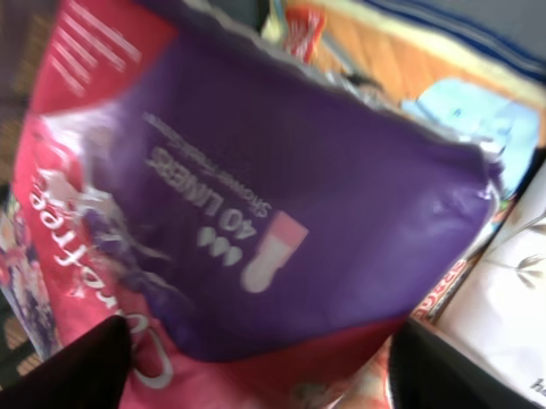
fingertip advance needed to reach the white Pantene pouch: 2.4 centimetres
the white Pantene pouch offset left or right of the jaws: 9.4 centimetres right
